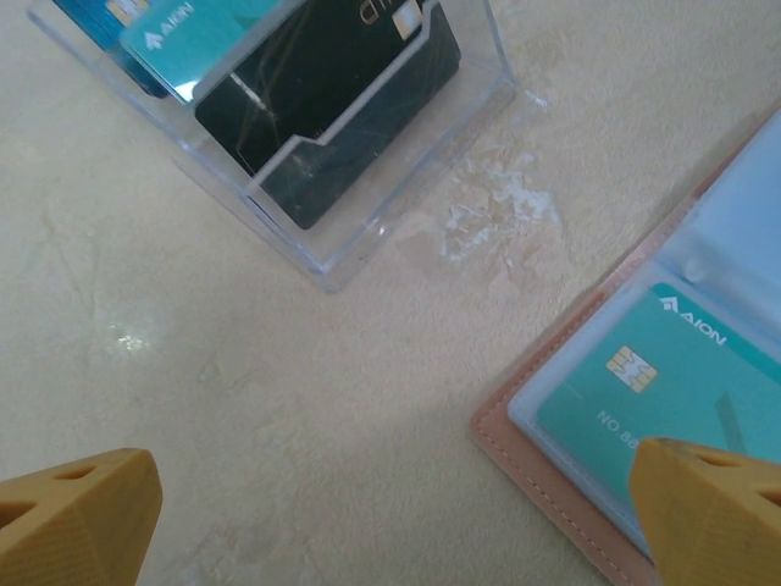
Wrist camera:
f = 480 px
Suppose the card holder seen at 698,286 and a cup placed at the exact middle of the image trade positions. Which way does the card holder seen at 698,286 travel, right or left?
Left
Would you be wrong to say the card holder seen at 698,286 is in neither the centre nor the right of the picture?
Yes
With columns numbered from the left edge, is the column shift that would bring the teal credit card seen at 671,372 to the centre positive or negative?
Negative
